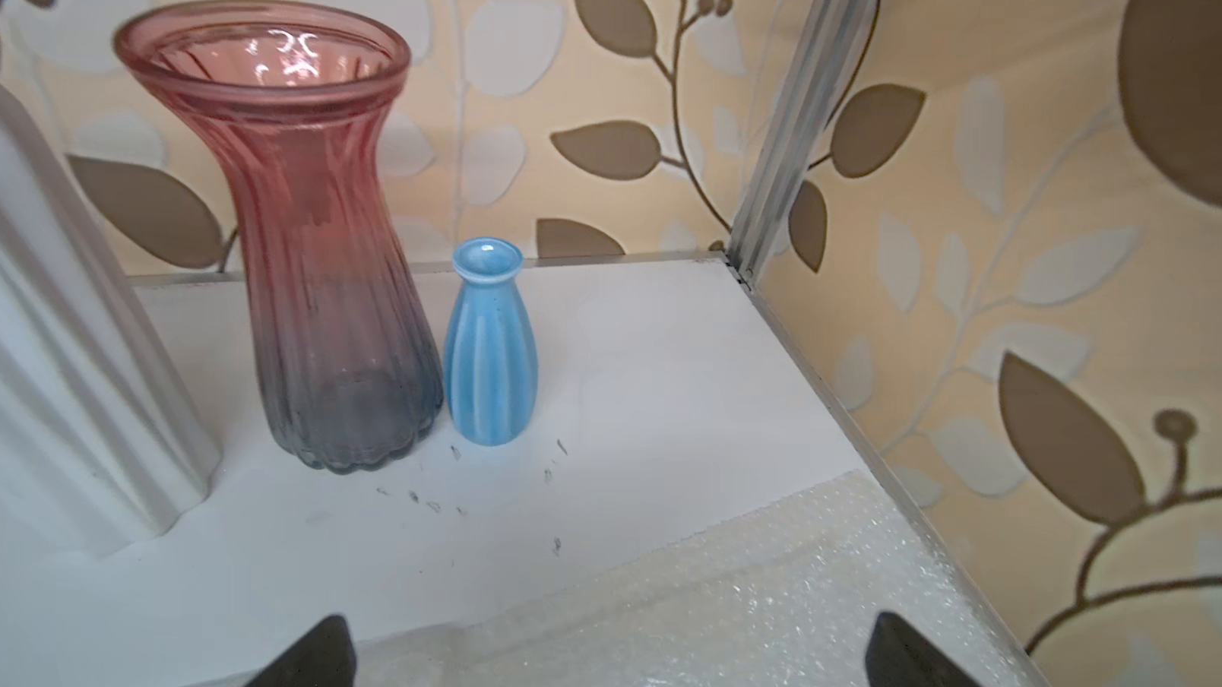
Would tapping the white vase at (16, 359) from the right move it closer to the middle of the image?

no

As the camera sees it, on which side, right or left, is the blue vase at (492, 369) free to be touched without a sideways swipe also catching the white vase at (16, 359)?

right

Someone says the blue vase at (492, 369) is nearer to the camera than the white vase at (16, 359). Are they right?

no

